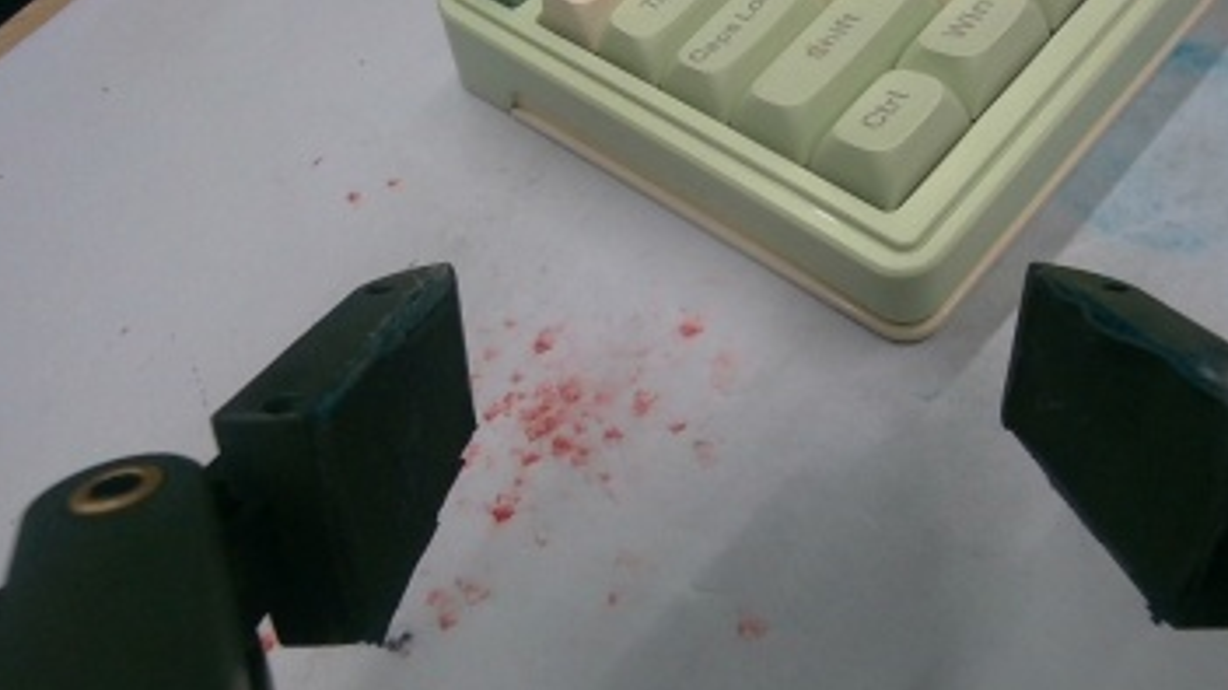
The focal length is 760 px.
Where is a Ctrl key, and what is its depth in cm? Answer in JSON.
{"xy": [886, 113], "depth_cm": 12.5}
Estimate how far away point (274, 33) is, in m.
0.256
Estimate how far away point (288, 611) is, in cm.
7.6
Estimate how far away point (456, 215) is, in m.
0.187
